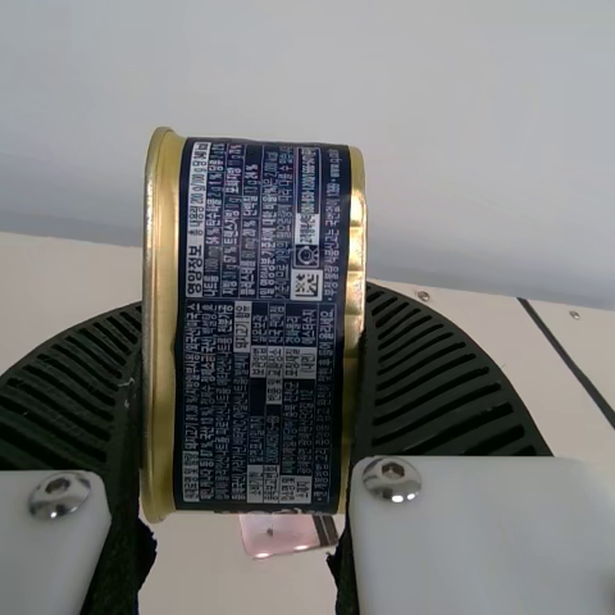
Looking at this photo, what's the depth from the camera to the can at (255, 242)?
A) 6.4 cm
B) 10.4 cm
B)
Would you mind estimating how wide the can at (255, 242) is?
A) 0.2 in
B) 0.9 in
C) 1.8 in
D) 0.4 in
C)
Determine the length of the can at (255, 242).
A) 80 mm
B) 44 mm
A)
